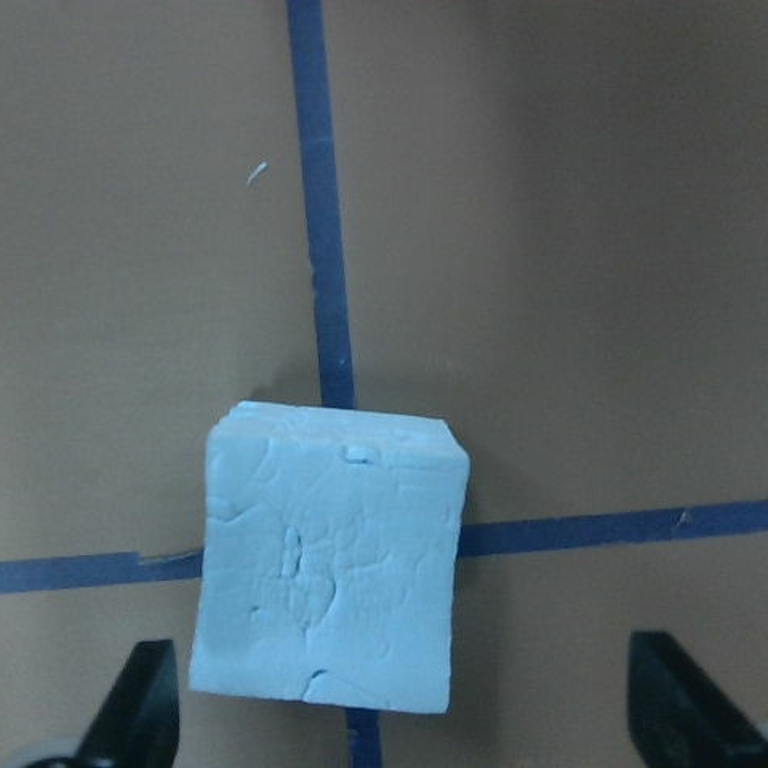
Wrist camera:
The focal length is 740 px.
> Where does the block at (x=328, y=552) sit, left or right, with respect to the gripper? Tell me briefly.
Should be left.
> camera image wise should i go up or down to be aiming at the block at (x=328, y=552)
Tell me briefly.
That's a move up.
